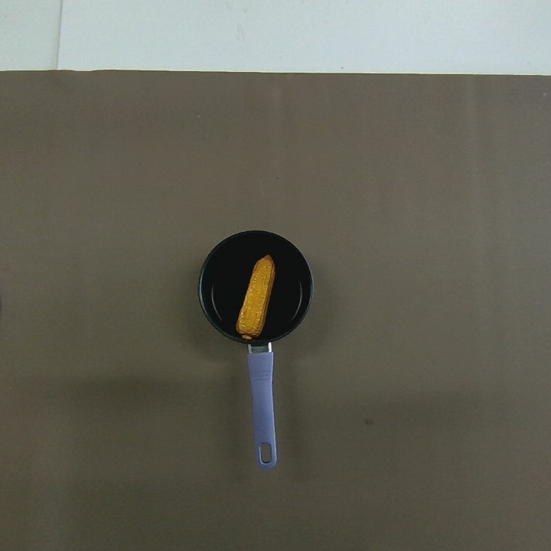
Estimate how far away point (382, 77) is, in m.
0.93
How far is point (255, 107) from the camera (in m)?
0.93
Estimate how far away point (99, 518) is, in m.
0.82
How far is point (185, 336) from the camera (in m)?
0.86
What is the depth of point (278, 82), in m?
0.93
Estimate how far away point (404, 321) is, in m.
0.87
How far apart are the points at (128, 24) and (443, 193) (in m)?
0.64
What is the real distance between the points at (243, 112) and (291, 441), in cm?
56.9
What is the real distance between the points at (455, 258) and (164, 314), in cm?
49.7
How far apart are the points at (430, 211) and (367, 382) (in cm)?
30.8
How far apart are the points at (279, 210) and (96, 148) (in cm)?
33.5
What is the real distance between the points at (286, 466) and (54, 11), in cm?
89.2
